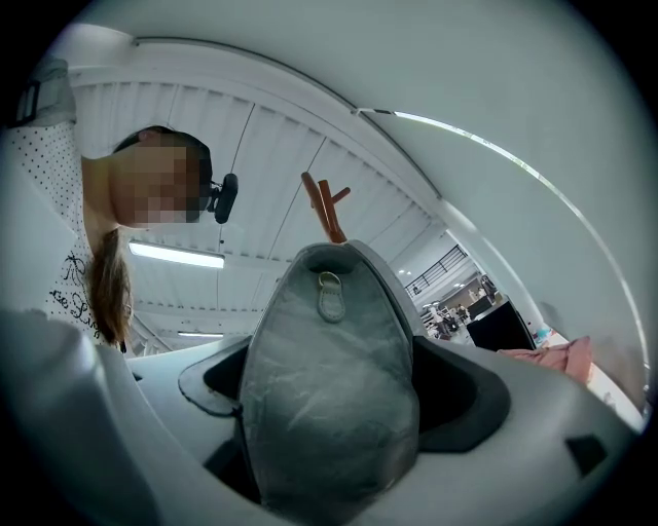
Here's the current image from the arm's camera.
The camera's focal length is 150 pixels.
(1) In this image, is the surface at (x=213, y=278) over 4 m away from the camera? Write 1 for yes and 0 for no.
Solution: 0
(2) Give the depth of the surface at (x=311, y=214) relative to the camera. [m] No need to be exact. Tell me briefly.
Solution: Somewhere near 2.1 m.
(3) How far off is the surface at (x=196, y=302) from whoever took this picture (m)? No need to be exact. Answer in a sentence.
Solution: The surface at (x=196, y=302) sits about 2.7 m away.
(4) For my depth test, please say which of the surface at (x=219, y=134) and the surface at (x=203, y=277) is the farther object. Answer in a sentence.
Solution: My answer is the surface at (x=203, y=277).
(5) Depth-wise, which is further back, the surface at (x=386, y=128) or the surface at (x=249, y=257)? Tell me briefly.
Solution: Looks like the surface at (x=249, y=257).
